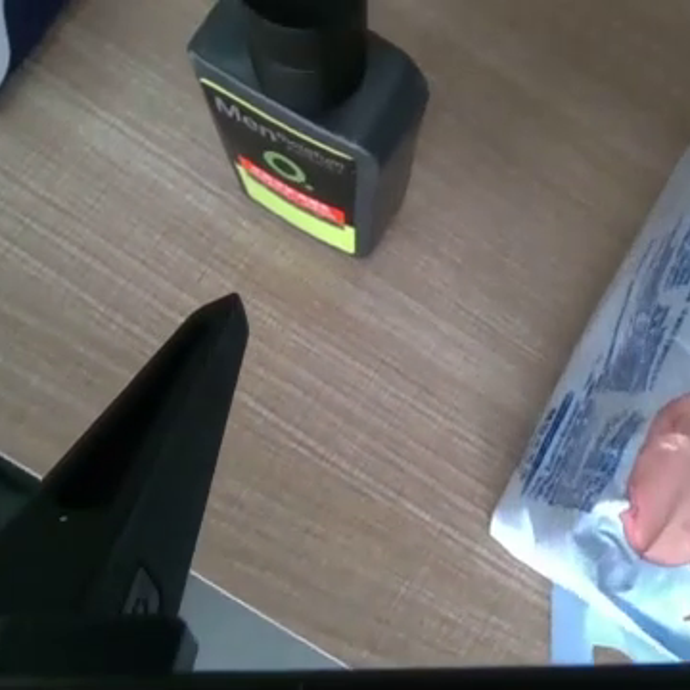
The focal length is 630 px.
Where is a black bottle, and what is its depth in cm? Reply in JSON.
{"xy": [315, 89], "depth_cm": 17.2}
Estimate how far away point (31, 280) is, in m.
0.253
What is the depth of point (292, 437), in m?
0.258
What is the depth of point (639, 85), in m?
0.305
